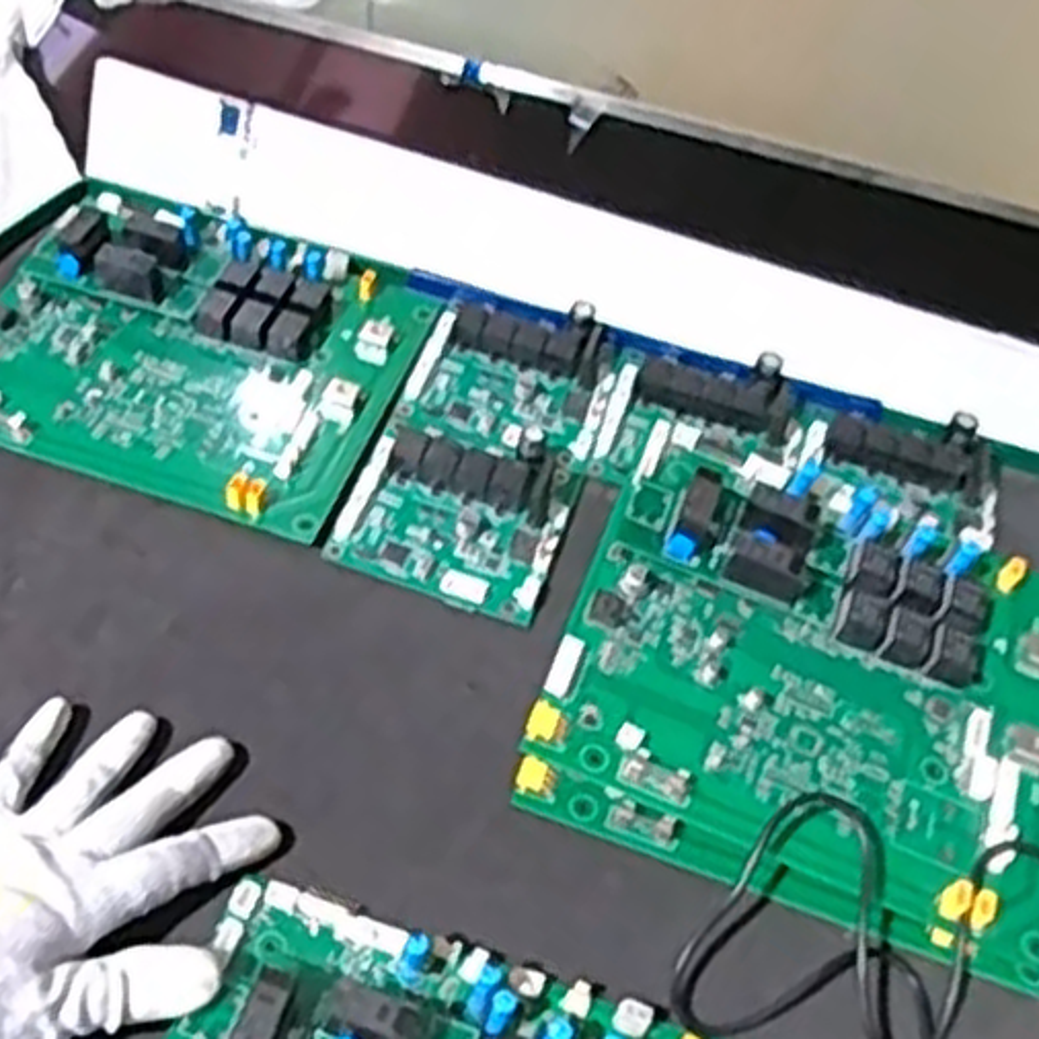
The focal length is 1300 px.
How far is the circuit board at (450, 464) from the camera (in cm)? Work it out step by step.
Edges: (528, 314), (423, 594)
True size ≈ 13.9 cm
Size in pixels = √((528 - 423)² + (594 - 314)²) = 299 px
Distance from the camera = focal length · true size / size in pixels = 1300 · 13.9 / 299 = 60.4 cm
